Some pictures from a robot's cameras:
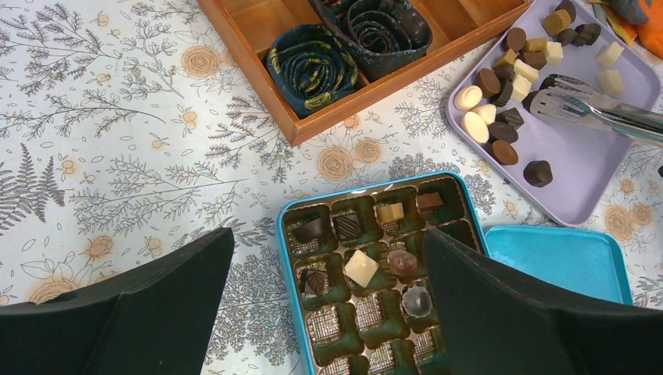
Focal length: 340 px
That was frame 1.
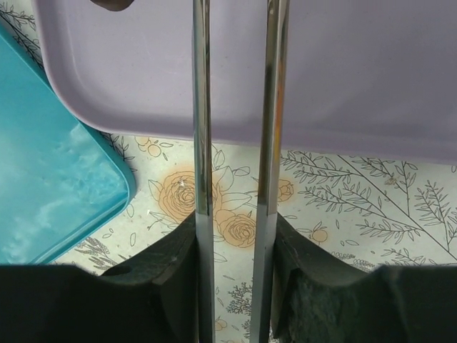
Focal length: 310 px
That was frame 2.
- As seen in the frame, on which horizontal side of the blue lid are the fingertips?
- Right
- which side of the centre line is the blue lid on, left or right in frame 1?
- Right
